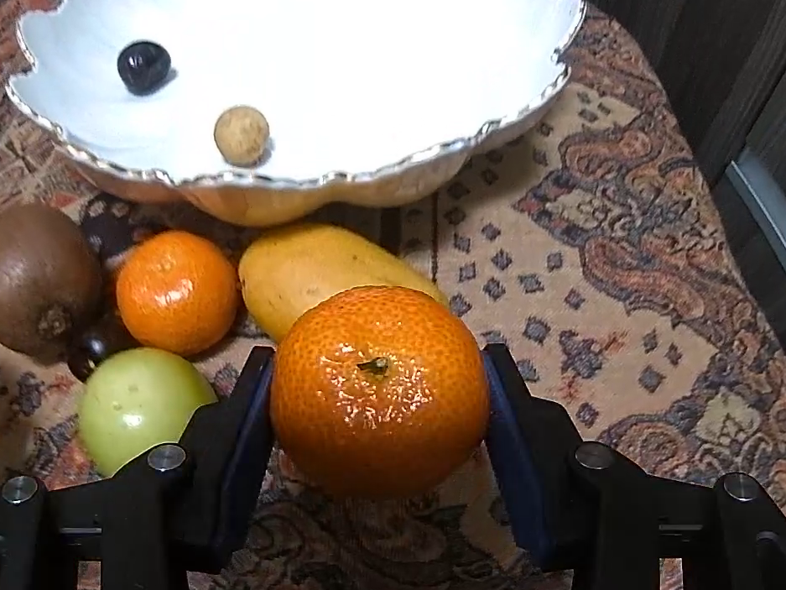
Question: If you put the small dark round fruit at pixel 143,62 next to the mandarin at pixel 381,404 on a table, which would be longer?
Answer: The mandarin.

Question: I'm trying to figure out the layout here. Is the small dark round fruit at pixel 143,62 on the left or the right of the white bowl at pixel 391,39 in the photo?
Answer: Left.

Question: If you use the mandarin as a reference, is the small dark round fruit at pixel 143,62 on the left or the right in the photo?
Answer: Left.

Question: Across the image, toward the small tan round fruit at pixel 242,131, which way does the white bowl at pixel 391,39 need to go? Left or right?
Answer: Left.

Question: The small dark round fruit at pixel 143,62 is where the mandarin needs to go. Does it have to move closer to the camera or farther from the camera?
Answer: Farther.

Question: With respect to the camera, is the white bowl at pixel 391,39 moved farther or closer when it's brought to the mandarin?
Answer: Closer.

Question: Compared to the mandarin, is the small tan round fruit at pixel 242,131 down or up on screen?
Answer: Up.

